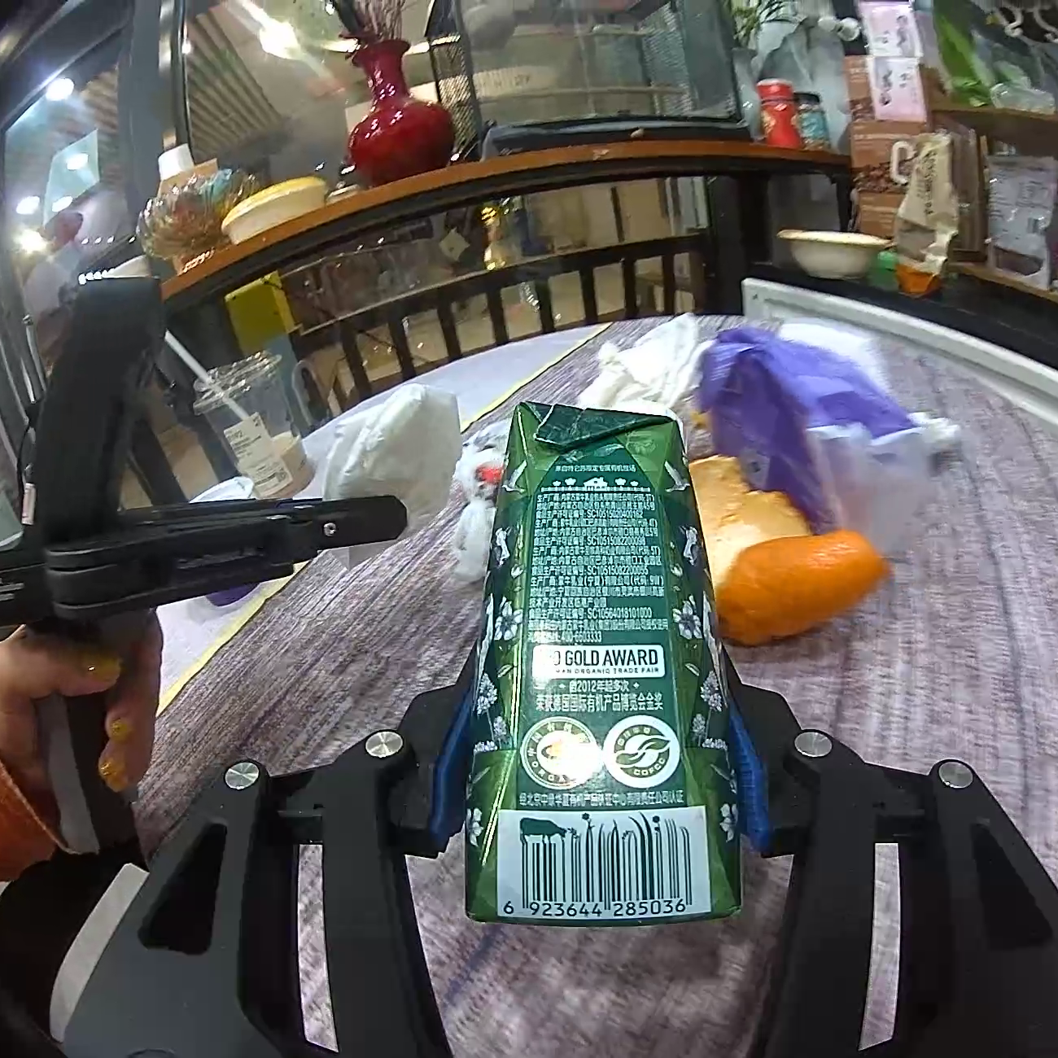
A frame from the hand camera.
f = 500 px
If one arm comes in from the left edge of the photo and another from the right, which arm is nearer to the orange peel, right or left?
right
To tow the orange peel closer to the centre of the photo, which side of it should the rope be tied to, left or right?
left
